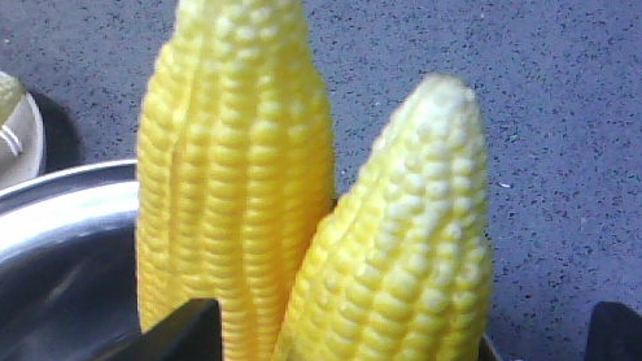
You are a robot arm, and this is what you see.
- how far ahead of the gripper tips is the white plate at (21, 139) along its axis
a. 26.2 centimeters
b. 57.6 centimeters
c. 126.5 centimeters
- a
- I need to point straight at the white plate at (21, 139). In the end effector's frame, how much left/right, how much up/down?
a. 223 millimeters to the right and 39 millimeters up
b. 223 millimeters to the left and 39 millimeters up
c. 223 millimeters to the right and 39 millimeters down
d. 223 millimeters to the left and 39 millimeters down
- d
